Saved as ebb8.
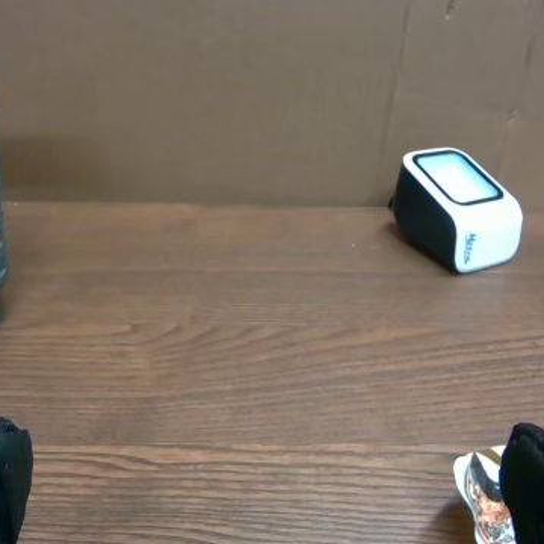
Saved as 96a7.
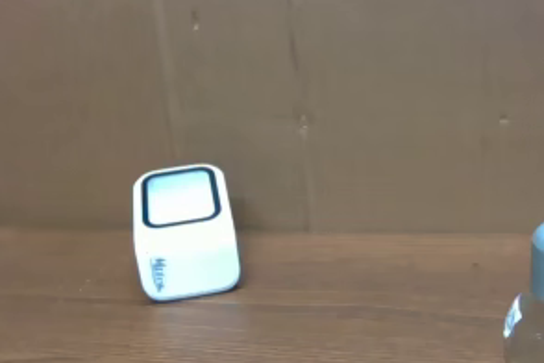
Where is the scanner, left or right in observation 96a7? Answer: Left.
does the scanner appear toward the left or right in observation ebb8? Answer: Right.
